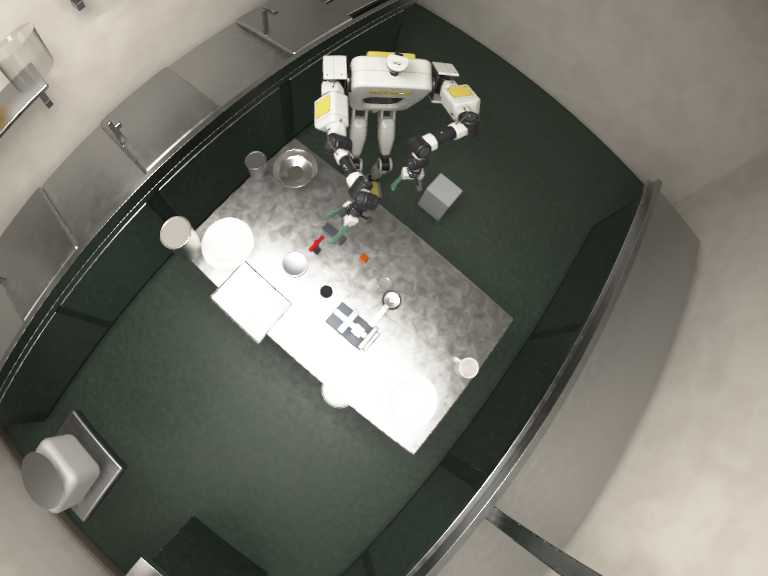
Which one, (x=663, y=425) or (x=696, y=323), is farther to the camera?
(x=696, y=323)

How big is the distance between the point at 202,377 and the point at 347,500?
1.383 m

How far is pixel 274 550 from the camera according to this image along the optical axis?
2.259m

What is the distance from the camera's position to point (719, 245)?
91.32 inches

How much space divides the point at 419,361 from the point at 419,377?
0.266ft

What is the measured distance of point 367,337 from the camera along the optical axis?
171.5 cm

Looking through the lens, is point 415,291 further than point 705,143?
No

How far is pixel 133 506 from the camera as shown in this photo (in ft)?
6.999

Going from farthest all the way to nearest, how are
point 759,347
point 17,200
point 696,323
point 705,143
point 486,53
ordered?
point 486,53
point 705,143
point 696,323
point 17,200
point 759,347

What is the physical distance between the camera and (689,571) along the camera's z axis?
0.974 metres

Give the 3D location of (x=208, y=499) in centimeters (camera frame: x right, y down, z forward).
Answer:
(-129.2, 155.7, 227.3)

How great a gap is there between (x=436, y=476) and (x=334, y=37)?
123.23 inches

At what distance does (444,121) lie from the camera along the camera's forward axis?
3305mm

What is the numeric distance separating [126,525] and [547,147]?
5174 millimetres

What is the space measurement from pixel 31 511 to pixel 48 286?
204.7cm

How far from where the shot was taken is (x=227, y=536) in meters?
2.225

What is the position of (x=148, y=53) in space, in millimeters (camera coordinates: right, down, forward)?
(-1602, -1595, 1870)

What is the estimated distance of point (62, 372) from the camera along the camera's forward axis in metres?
2.032

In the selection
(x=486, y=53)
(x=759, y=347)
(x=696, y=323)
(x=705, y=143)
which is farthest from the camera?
(x=486, y=53)

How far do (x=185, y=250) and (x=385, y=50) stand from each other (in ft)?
8.530

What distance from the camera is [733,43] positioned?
170.7 cm

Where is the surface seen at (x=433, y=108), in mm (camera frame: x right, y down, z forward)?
(474, -1720, 3323)
